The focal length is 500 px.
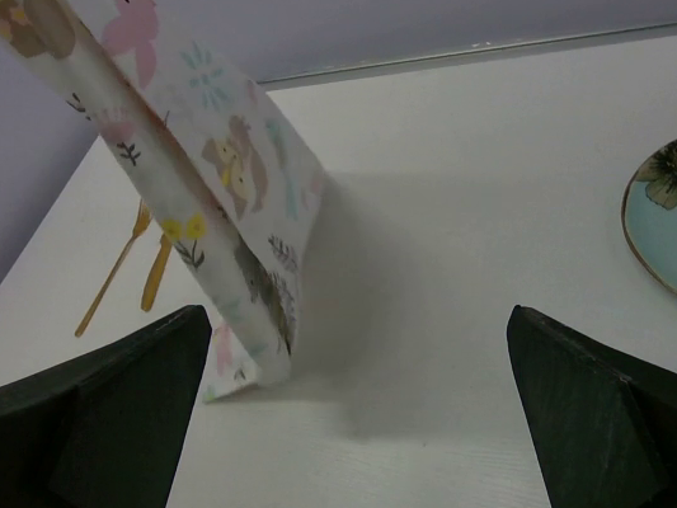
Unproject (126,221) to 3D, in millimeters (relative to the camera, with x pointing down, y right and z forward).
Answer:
(-47, -306, 730)

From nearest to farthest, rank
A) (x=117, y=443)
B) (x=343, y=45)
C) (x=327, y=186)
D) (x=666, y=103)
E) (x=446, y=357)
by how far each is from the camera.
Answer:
(x=117, y=443)
(x=446, y=357)
(x=666, y=103)
(x=327, y=186)
(x=343, y=45)

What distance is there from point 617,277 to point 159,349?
0.404m

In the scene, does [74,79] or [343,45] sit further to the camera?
[343,45]

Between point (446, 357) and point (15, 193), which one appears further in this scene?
point (15, 193)

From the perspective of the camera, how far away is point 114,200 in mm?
774

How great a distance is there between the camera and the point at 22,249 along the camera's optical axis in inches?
32.97

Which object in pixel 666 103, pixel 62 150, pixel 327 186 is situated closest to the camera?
pixel 666 103

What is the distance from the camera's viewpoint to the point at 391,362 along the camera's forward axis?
1.474 ft

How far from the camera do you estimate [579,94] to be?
53.5cm

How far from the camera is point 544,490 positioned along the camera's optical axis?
0.351 metres

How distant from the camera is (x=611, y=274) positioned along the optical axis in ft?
1.360

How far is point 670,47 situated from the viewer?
1.718 feet

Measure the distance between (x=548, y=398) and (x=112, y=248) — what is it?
698 millimetres

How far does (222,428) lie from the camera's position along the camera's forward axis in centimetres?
48.2

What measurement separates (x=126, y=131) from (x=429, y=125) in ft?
1.264

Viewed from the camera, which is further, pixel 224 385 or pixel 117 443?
pixel 224 385

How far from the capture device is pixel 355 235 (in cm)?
54.4

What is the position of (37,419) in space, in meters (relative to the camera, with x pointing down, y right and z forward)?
(0.024, -0.044, 0.074)

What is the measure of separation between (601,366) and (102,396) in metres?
0.092

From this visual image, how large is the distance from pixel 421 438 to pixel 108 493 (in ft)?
1.131

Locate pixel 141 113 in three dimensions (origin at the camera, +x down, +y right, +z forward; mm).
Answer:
(-89, -124, 317)

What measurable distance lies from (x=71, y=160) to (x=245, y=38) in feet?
1.342
